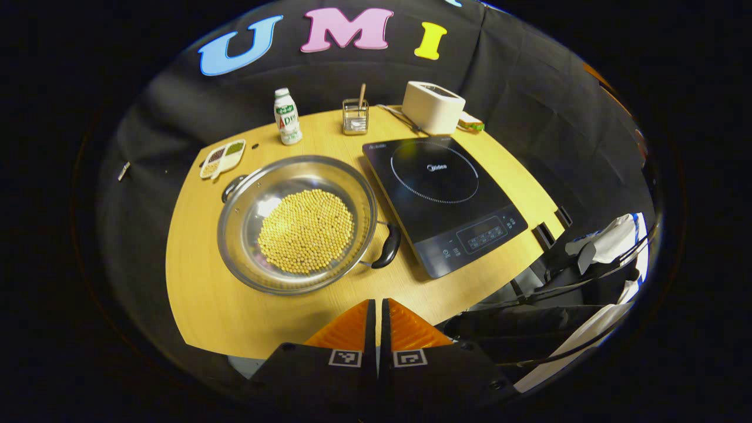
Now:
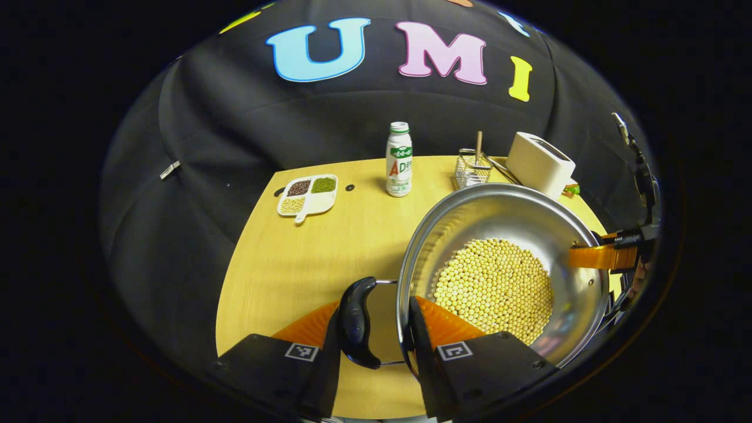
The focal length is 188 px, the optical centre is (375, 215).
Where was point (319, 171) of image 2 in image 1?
[232, 139]
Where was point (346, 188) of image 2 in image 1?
[252, 147]
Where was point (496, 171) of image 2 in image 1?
[390, 116]
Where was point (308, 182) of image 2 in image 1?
[223, 149]
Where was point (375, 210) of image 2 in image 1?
[269, 160]
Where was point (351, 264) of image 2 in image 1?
hidden
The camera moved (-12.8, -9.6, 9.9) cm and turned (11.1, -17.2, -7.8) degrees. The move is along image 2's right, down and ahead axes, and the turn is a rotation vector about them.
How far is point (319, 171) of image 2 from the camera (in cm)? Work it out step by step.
Same point in image 1: (232, 139)
Lens distortion: too large to triangulate
Depth: about 60.4 cm
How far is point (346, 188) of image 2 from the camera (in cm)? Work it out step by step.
Same point in image 1: (252, 147)
Lens distortion: too large to triangulate
Depth: about 52.0 cm
